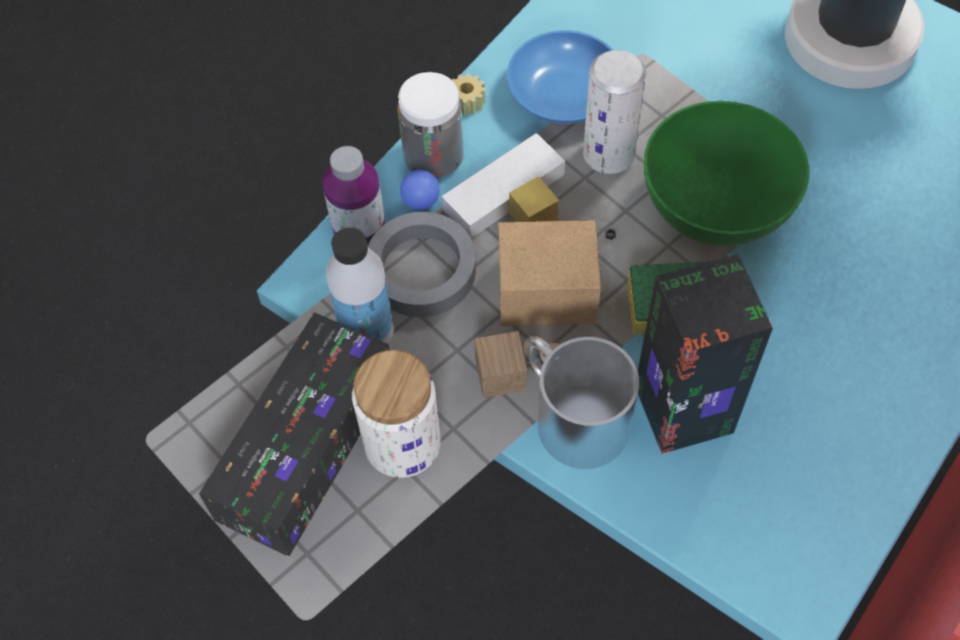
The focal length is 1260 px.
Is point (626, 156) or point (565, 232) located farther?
point (626, 156)

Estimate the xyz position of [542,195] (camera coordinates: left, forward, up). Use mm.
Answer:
(-61, 1233, 122)

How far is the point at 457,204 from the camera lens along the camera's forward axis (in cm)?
124.4

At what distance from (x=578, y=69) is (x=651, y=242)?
22.8 centimetres

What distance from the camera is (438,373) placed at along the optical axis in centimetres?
117.9

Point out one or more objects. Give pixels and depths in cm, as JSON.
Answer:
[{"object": "jar", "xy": [431, 124], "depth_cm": 121.0}, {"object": "box", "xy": [549, 273], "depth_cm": 115.1}]

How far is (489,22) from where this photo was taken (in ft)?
7.603

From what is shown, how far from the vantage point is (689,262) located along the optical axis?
123.3 centimetres

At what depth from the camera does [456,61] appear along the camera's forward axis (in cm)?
227.3

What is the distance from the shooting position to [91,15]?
2346 mm

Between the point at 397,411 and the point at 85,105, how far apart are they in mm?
1447

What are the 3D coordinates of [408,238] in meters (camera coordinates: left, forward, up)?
(0.071, 1.249, 0.081)

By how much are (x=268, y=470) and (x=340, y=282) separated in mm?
172

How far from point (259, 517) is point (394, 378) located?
0.527 feet

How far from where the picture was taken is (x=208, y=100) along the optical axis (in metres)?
2.241

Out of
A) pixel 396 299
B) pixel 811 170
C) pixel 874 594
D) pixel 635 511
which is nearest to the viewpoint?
pixel 635 511

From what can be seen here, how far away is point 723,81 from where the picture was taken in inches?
52.92

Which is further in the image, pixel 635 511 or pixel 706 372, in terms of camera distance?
pixel 635 511
